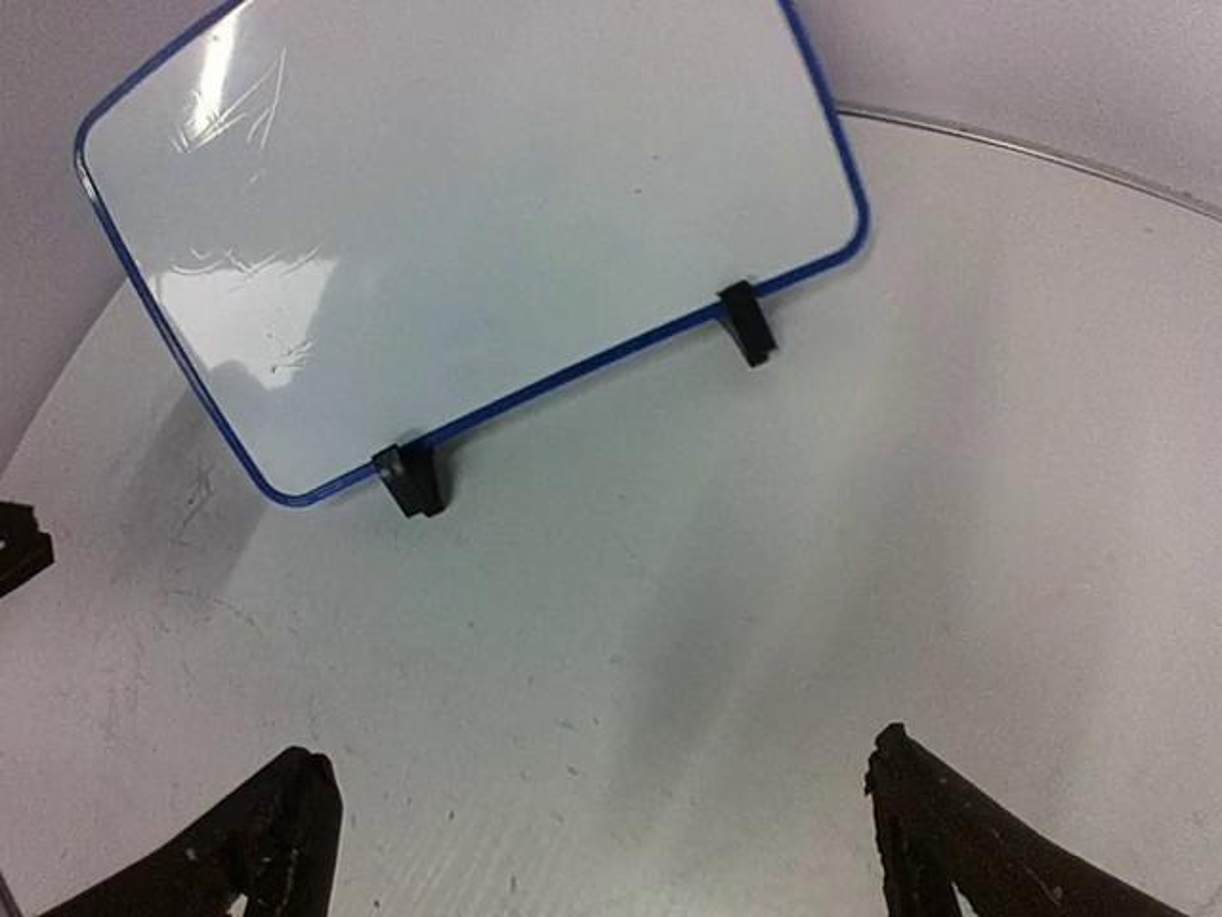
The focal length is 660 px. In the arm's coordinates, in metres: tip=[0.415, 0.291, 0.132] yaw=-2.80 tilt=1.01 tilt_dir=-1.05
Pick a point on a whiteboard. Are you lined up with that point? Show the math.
Whiteboard: pixel (384, 211)
Going straight down, the gripper lands at: (709, 792)
Gap right in the picture ≈ -0.095 m
Gap up in the picture ≈ 0.199 m
Picture right, in the arm's axes = (cos(yaw), sin(yaw)) = (cos(-2.80), sin(-2.80)) = (-0.942, -0.335)
Picture up, in the arm's axes = (-sin(yaw), cos(yaw)) = (0.335, -0.942)
Move = gap right × picture right + gap up × picture up = -0.095 × (-0.942, -0.335) + 0.199 × (0.335, -0.942) = (0.156, -0.156) m
Target = tip + move = (0.415, 0.291) + (0.156, -0.156) = (0.571, 0.135) m
Length of the move = √(0.156² + (-0.156)²) = 0.221 m
Lined up (within 0.02 m)? 0.221 ≥ 0.02, so no
